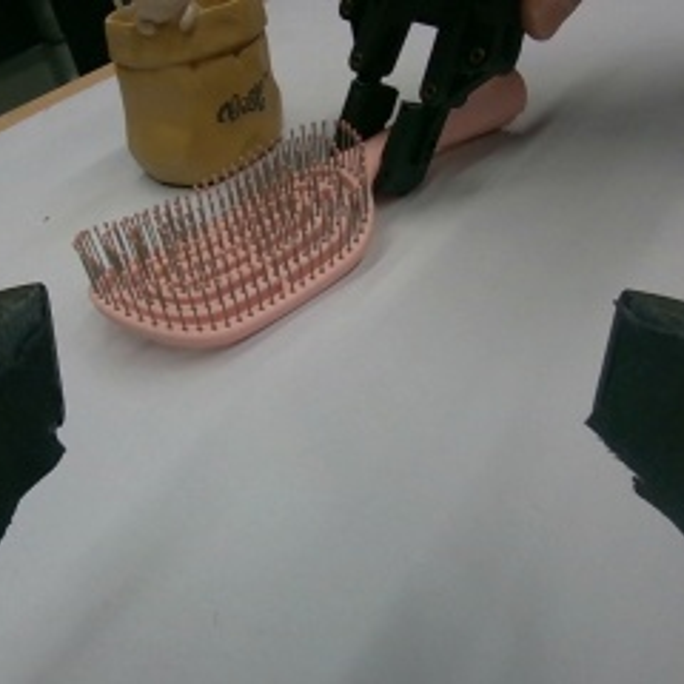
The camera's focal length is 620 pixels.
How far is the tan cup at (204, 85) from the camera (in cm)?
31.0
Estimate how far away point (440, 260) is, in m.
0.238
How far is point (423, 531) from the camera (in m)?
0.155
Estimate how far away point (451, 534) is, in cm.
15.3
